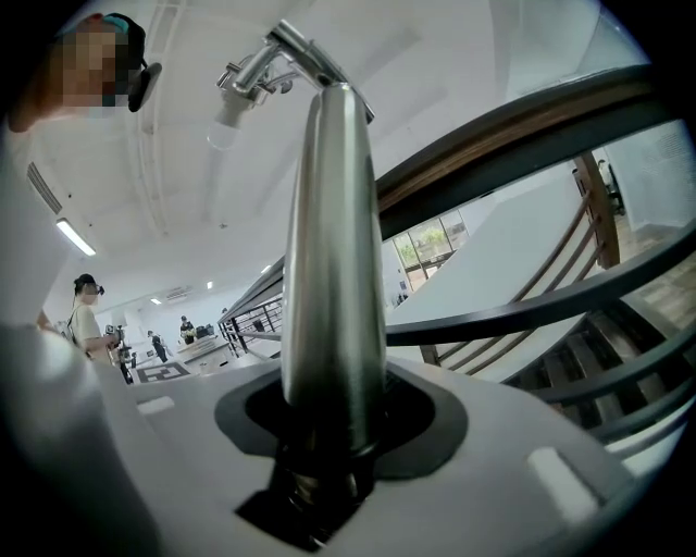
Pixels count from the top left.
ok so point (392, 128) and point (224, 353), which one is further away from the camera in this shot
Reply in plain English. Looks like point (392, 128).
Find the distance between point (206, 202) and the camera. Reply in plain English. Point (206, 202) sits about 8.9 ft away.
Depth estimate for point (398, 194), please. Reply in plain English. Point (398, 194) sits about 0.6 ft away.
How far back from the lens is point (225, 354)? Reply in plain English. 3.9 ft from the camera.
